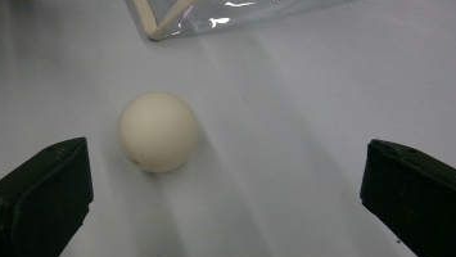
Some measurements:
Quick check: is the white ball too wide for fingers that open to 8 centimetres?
No.
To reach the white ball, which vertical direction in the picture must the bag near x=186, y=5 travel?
Down.
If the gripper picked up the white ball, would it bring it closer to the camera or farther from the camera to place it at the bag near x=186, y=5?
Farther.
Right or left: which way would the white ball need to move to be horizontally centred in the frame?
Right.
